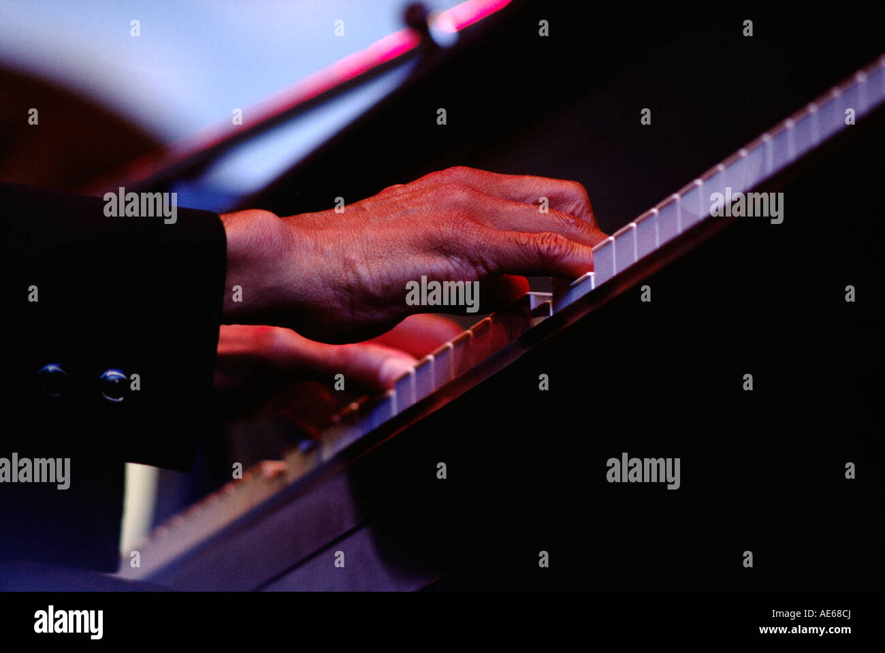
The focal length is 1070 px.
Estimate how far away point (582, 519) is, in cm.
53.8
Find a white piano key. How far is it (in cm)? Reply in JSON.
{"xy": [830, 115], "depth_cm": 44.9}
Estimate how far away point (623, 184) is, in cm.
60.7
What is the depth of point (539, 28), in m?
0.667
